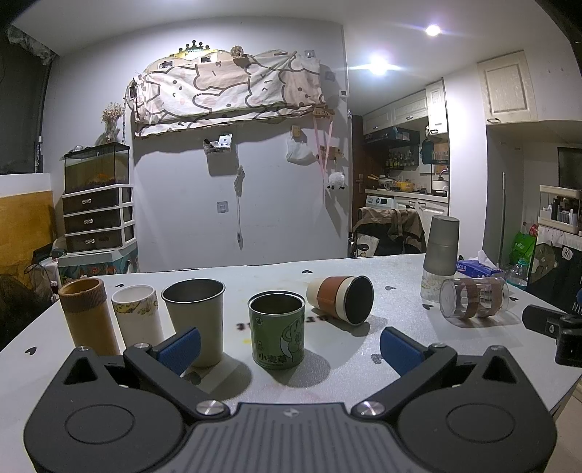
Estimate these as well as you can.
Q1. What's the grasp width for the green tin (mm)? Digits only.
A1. 67

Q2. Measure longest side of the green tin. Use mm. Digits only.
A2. 108

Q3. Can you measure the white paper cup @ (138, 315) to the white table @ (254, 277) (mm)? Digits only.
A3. 393

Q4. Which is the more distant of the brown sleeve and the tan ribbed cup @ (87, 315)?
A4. brown sleeve

